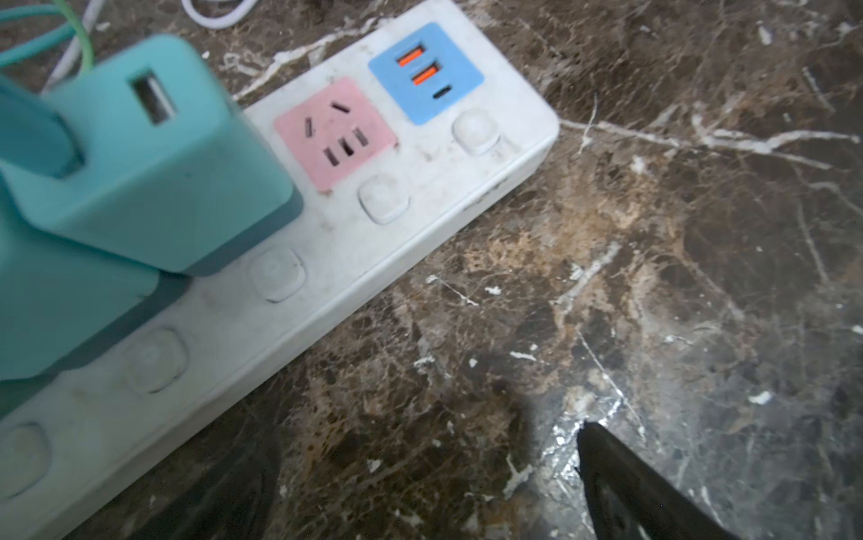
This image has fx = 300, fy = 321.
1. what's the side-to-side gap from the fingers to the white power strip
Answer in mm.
96 to the left
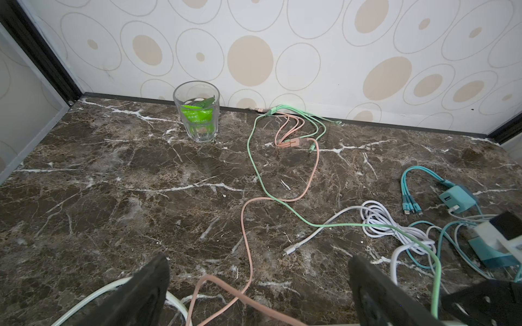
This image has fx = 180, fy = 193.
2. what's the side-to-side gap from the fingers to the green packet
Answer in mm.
111 to the left
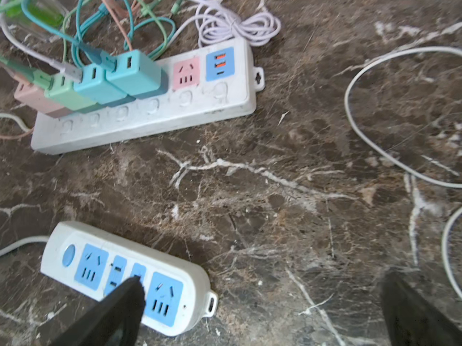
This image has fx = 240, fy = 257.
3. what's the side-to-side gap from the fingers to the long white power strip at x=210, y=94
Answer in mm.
56 to the left
